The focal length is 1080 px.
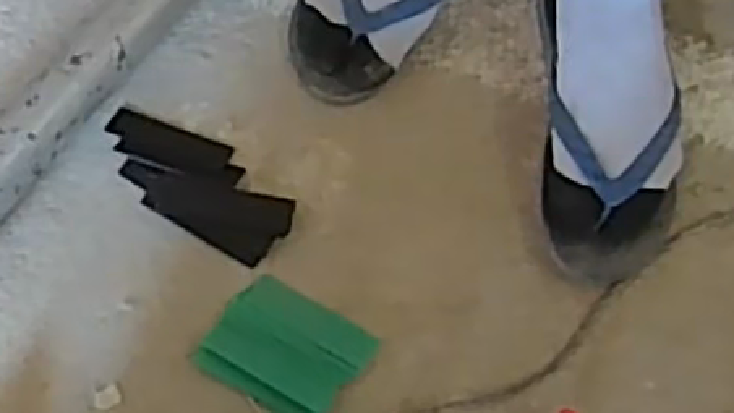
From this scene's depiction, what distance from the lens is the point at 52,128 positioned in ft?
2.599

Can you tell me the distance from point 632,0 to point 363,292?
28.4cm

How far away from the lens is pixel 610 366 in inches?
30.40

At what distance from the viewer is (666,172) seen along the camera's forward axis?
79.6cm

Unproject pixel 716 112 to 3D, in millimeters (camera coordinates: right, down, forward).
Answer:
(272, -73, 844)

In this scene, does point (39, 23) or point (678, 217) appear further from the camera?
point (39, 23)

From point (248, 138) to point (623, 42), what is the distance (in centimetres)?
29.0

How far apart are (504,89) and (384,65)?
0.098 metres

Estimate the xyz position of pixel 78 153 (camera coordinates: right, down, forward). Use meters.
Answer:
(-0.221, -0.041, 0.830)

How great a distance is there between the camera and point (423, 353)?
2.546ft

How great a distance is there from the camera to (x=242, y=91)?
2.807 feet

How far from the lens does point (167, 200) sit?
81.9 cm

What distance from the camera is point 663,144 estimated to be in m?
0.795

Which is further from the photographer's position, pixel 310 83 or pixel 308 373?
pixel 310 83

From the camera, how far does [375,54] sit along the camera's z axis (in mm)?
831

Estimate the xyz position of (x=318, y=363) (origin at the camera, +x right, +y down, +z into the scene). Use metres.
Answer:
(-0.035, 0.111, 0.771)

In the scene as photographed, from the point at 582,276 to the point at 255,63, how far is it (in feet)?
1.002

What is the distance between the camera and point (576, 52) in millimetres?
776

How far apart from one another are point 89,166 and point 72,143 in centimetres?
2.4

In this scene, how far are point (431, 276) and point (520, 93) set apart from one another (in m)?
0.168
